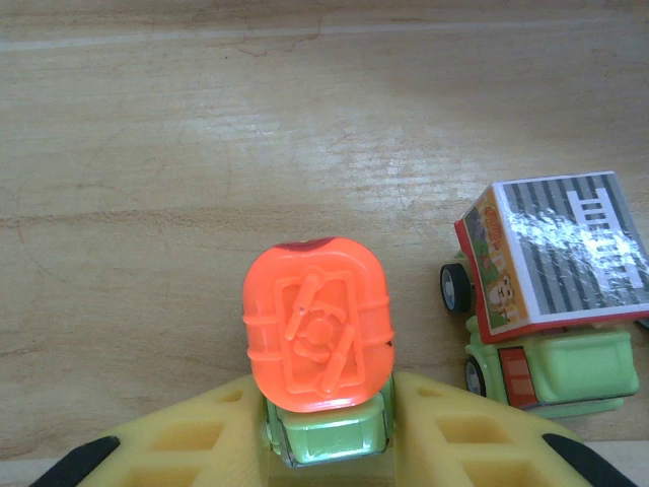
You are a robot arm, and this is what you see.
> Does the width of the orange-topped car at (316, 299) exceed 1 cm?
yes
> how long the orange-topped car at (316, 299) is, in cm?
4.1
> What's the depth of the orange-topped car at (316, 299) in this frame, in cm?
6.9
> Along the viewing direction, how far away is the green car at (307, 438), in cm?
7.3
